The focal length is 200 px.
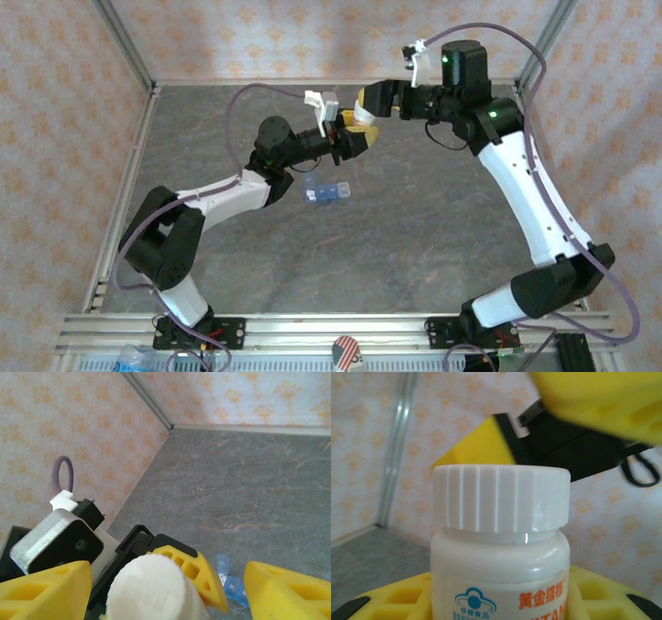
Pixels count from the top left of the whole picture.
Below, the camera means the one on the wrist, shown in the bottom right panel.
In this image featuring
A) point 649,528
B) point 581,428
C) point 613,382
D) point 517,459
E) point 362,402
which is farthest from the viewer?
point 649,528

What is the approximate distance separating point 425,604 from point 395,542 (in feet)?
2.104

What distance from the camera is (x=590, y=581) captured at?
0.069 metres

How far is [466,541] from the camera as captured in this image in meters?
0.052

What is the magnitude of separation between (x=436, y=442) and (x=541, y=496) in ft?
2.148

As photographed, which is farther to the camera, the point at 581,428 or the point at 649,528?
the point at 649,528

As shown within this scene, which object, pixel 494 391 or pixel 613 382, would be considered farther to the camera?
pixel 494 391

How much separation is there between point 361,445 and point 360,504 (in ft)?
0.604

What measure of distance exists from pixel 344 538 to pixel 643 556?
87.9cm

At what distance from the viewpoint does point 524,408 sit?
1.918 ft

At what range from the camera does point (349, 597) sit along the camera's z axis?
0.408 metres

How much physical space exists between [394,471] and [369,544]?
0.800 feet

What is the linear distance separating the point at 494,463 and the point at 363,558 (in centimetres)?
54.9

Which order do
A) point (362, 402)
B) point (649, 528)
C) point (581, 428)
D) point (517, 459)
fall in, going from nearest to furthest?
point (581, 428)
point (517, 459)
point (362, 402)
point (649, 528)

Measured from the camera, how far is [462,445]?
0.118 m

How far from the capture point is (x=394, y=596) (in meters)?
0.066

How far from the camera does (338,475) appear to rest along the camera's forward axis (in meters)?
0.520

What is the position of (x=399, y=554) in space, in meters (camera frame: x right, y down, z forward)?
(-0.271, 0.167, 0.580)

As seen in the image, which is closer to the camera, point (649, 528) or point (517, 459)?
point (517, 459)

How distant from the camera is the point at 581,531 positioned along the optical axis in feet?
2.025

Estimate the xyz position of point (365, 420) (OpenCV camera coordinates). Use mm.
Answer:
(-344, -203, 536)

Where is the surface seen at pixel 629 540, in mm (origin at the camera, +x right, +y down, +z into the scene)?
(402, 131, 598)

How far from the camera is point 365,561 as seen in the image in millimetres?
513
